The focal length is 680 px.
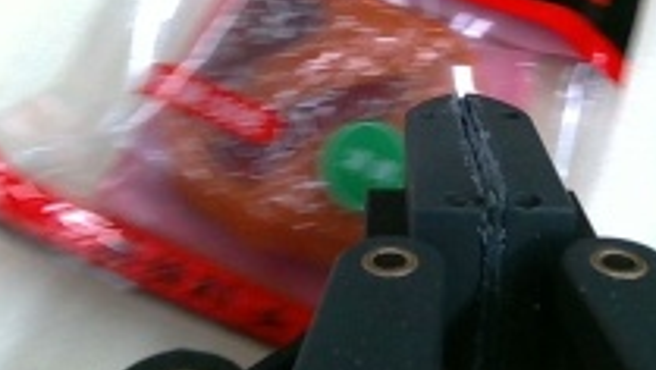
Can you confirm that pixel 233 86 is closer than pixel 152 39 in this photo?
Yes

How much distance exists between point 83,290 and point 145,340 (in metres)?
0.016

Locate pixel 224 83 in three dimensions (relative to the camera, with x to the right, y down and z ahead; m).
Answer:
(-0.019, -0.020, 0.131)

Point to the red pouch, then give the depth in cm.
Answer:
(365,17), 13.5 cm

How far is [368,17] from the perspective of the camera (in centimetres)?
13.5

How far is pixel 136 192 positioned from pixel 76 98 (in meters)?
0.031

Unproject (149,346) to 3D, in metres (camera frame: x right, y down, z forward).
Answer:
(-0.033, 0.030, 0.138)

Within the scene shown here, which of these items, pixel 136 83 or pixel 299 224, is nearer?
pixel 299 224

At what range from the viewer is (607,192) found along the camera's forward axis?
15.2 cm

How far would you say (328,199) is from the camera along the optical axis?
0.403 ft

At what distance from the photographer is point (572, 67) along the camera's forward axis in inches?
5.98

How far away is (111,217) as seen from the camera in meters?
0.136

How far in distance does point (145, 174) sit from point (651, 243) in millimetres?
109

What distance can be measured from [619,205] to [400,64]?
0.063 m

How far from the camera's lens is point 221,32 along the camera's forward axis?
0.436 feet

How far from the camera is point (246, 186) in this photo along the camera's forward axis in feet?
0.420

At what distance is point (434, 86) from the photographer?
13.3cm
